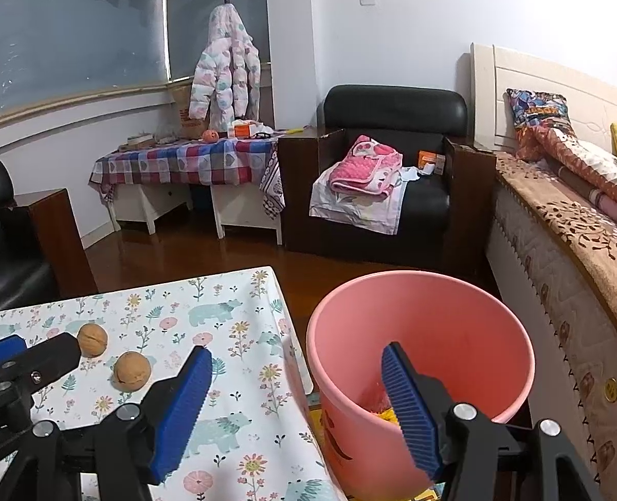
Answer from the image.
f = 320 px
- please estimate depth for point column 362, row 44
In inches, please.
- 63.1 in.
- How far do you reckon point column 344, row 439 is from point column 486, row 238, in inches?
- 46.8 in.
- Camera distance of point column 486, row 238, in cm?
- 117.7 cm.
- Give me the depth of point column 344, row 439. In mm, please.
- 250 mm.
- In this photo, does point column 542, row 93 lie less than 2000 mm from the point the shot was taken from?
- Yes.
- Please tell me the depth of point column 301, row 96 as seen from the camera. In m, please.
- 1.770 m.
